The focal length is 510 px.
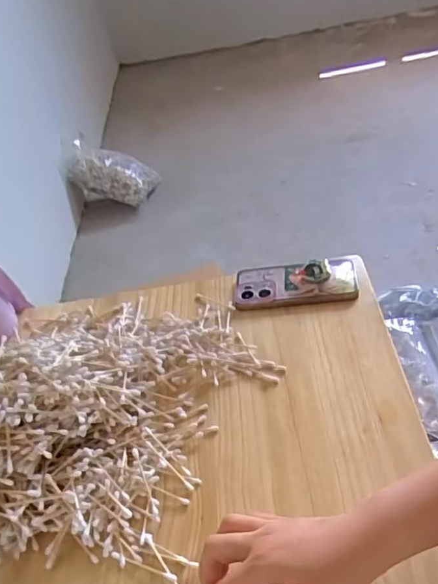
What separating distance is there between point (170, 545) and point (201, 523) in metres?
0.03

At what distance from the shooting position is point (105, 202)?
2.12 metres

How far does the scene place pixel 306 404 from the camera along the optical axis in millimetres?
530

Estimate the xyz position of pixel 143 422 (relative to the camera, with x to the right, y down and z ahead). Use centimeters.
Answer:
(-7.9, 14.1, 54.3)

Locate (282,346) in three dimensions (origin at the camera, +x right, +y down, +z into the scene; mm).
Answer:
(76, 67, 601)

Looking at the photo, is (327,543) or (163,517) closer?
(327,543)

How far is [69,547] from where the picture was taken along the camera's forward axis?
0.46 meters

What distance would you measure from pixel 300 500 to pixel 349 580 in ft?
0.44

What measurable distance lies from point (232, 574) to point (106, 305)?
18.81 inches

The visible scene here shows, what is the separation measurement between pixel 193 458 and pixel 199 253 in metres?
1.41

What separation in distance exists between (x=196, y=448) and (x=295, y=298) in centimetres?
24.4

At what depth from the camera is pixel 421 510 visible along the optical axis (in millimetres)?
306

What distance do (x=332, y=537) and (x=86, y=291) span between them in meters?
1.51

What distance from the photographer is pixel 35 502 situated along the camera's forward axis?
1.565 ft

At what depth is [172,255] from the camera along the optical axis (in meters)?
1.83

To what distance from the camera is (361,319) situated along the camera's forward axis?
615 mm

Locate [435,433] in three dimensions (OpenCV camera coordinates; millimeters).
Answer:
(416, 270, 902)

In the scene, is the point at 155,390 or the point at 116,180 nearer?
the point at 155,390

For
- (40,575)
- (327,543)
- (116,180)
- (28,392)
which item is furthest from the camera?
(116,180)

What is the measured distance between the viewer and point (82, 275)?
171.1 cm

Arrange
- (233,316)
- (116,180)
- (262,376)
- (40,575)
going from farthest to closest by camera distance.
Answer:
(116,180)
(233,316)
(262,376)
(40,575)

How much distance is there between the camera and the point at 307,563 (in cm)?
31.7

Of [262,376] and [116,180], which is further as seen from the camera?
[116,180]
